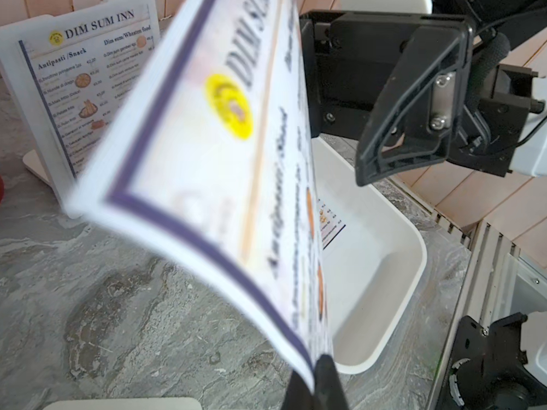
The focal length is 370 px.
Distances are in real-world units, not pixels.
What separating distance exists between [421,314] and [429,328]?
21 mm

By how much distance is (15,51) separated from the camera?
0.327 m

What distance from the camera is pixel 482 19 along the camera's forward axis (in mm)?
203

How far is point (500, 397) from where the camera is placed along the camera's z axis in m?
0.410

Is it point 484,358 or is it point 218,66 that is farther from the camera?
point 484,358

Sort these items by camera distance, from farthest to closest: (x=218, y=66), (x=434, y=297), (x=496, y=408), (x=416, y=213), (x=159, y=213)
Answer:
(x=416, y=213), (x=434, y=297), (x=496, y=408), (x=218, y=66), (x=159, y=213)

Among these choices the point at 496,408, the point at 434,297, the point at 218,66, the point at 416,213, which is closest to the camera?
the point at 218,66

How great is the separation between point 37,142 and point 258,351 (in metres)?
0.316

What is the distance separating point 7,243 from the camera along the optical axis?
44.5 centimetres

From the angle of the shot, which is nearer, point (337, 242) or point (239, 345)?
point (239, 345)

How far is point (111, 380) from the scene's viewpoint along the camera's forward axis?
410 millimetres

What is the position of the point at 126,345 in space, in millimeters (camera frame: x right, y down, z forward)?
(-152, 136, 429)

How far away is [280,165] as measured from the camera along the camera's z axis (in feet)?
0.279

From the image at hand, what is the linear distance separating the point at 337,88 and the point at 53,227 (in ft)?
1.317

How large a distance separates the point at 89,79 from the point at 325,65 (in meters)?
0.303

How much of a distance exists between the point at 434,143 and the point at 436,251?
0.495 metres

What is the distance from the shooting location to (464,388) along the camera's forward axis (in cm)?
47.4

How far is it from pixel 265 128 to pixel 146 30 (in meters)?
0.399

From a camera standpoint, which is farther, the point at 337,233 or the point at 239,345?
the point at 337,233

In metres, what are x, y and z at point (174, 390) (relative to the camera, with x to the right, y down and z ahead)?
(-0.099, 0.178, 0.420)

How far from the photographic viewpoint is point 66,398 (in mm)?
394

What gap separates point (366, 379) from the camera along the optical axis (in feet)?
1.573

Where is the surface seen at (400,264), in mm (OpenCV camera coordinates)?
(193, 82, 545)
